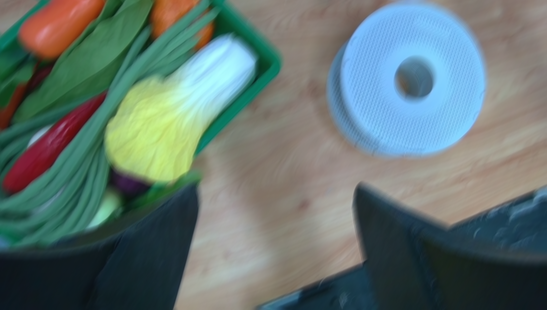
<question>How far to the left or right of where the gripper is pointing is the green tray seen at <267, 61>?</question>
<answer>Left 1.4 centimeters</answer>
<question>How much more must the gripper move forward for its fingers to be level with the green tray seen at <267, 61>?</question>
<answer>23.4 centimeters</answer>
